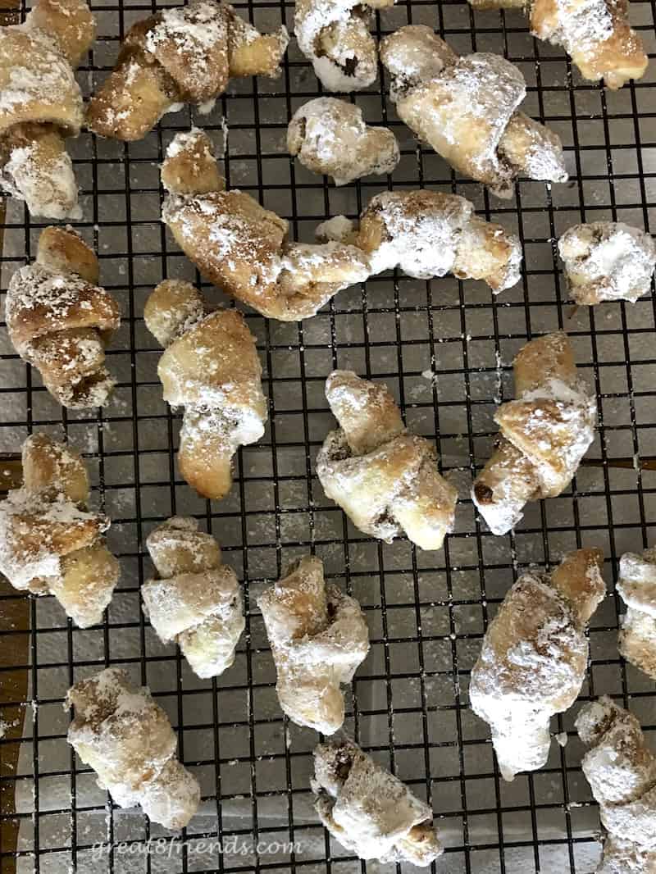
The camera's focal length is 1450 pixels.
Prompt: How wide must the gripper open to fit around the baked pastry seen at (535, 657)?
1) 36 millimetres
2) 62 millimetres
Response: 1

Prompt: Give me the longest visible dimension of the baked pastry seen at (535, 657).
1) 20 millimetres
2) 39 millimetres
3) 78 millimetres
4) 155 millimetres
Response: 3

